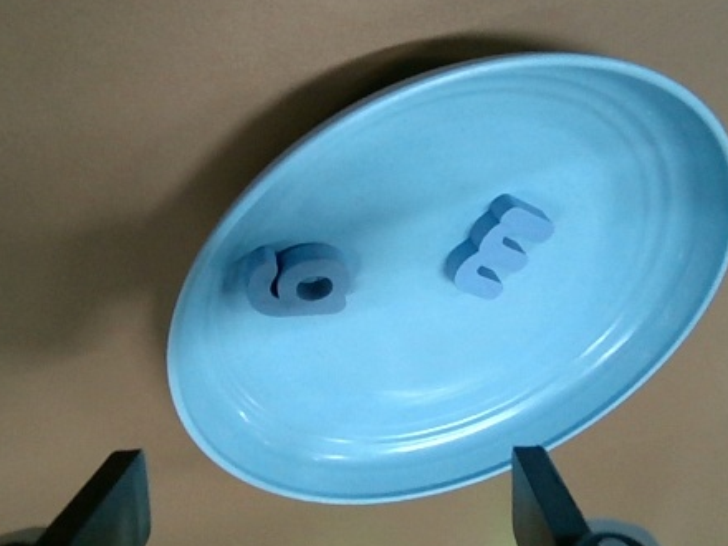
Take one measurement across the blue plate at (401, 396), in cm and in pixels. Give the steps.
Actual span ≈ 18.5 cm
Opposite edges: (179, 413), (726, 139)
Span in pixels = √((726 - 179)² + (413 - 139)²) = 612 px
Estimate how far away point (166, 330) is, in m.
0.209
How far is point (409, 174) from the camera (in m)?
0.192
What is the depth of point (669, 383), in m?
0.322
